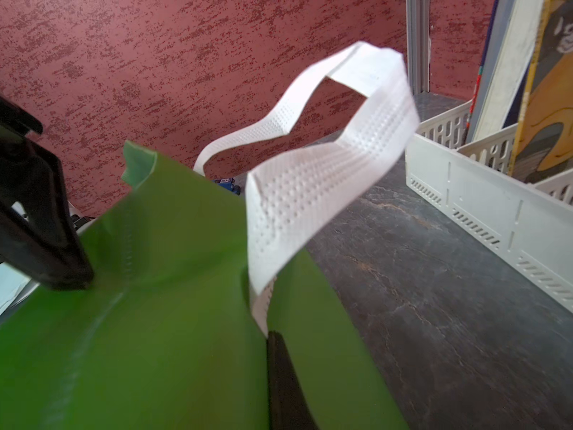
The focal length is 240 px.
Camera distance of the surface at (37, 38)? Give it in centimetres.
44
I'm checking: the surface at (296, 386) further than 20 centimetres from the camera?
no
For the log: distance between the surface at (472, 114) and the surface at (463, 388)? Give it in centimetres.
30
Along the viewing direction, how far away is the surface at (441, 276)? Give it in centimetres.
28
What is the distance between the camera and the surface at (472, 114)? Give it in centimetres.
34
please estimate depth for the surface at (54, 35)
Give it in centimetres.
45
Which is the more distant of the surface at (463, 388) and the surface at (386, 296)?
surface at (386, 296)
